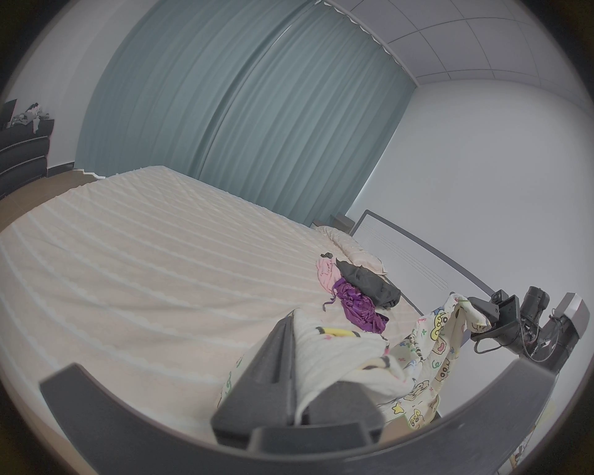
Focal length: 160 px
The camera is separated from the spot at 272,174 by five feet.
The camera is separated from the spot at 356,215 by six feet.
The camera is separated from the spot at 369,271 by three feet.
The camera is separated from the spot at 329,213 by seven feet.
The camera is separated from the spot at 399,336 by two feet.
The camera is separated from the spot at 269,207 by five feet.
